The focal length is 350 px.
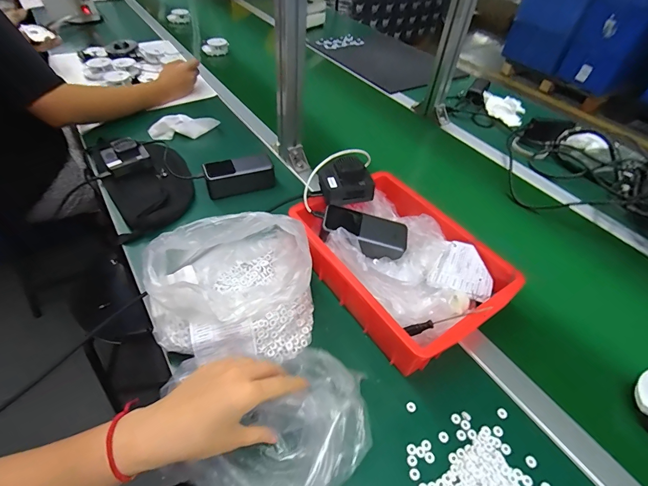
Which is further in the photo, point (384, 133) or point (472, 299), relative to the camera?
point (384, 133)

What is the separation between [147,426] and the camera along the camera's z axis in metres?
0.314

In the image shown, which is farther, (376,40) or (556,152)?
(376,40)

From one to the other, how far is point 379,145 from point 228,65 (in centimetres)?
55.2

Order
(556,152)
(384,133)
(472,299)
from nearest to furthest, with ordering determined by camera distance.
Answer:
(472,299) < (556,152) < (384,133)

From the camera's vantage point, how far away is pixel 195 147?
2.668 feet

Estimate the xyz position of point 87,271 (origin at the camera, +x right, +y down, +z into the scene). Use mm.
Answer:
(-787, 96, 1173)

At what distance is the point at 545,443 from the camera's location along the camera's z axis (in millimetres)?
414

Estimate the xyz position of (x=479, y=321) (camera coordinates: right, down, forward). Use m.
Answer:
(0.187, 0.095, 0.425)

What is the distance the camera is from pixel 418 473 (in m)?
0.387

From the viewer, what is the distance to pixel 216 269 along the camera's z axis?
19.16 inches

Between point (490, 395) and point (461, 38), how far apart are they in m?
0.778

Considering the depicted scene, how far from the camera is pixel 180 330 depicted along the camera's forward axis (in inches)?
17.44

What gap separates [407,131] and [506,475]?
0.865 meters

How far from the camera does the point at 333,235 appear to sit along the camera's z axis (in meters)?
0.501

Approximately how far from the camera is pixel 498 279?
1.622 ft

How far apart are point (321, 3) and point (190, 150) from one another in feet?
2.921

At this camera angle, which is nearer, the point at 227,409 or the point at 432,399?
the point at 227,409

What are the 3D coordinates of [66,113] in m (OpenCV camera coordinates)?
(-0.551, -0.278, 0.756)

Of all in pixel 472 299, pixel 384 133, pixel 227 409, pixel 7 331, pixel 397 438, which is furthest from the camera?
pixel 7 331

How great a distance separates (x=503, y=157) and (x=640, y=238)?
1.025 feet

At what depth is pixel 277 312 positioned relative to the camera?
46.2 centimetres

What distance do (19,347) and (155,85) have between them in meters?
1.070
